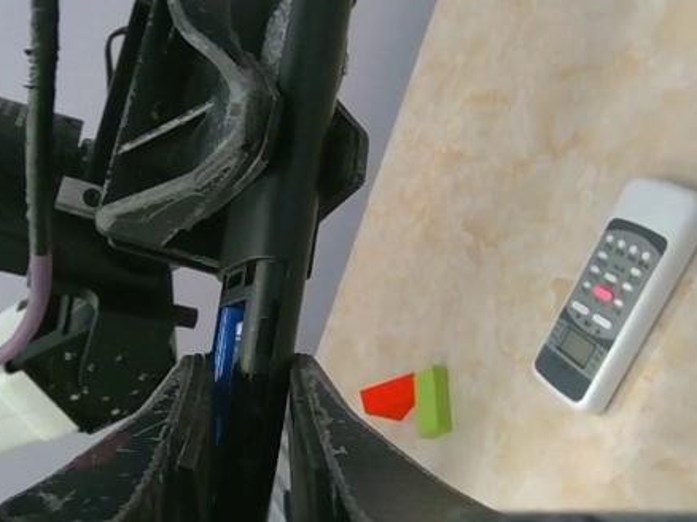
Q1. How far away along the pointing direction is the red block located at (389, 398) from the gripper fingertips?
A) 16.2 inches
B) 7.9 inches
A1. B)

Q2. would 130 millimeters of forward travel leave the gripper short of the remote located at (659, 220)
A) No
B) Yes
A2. B)

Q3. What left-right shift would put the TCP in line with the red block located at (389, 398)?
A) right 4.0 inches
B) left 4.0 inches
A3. A)

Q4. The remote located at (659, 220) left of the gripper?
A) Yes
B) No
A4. B)

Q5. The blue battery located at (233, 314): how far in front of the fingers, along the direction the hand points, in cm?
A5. 0.6 centimeters

